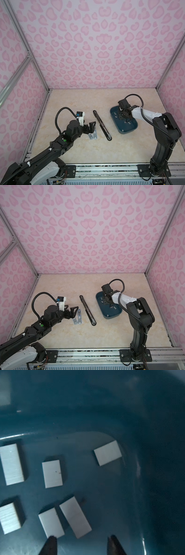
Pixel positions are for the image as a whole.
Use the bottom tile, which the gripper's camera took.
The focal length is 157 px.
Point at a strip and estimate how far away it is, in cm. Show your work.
Location: (50, 526)
Endpoints: (46, 510), (57, 538)
Size in the image = sqrt((57 - 46)**2 + (538 - 510)**2) = 30 px
True size ~ 2.0 cm
Depth = focal length * true size / size in the image = 157 * 2.0 / 30 = 10.5 cm
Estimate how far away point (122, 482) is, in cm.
11.9
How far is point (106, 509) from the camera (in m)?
0.12
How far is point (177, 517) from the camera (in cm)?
9.2
